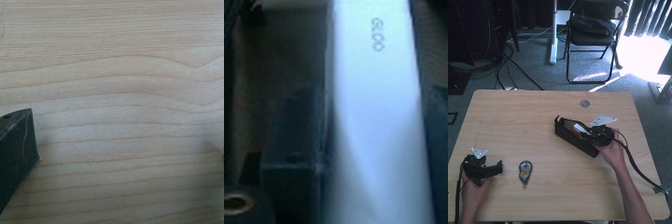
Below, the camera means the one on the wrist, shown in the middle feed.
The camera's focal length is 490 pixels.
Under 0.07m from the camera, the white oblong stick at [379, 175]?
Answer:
No
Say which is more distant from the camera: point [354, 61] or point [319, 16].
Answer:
point [319, 16]
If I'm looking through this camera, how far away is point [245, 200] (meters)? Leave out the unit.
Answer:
0.073
